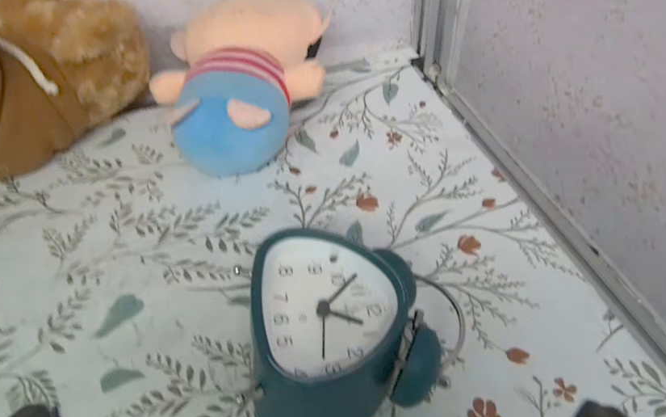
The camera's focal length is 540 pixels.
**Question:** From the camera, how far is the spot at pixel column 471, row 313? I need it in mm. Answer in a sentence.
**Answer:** The camera sees the spot at pixel column 471, row 313 at a depth of 330 mm.

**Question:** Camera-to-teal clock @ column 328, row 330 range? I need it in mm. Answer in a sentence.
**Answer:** The teal clock @ column 328, row 330 appears at a camera distance of 267 mm.

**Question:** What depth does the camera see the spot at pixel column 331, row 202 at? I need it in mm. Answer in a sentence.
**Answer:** In this image, the depth of the spot at pixel column 331, row 202 is roughly 393 mm.

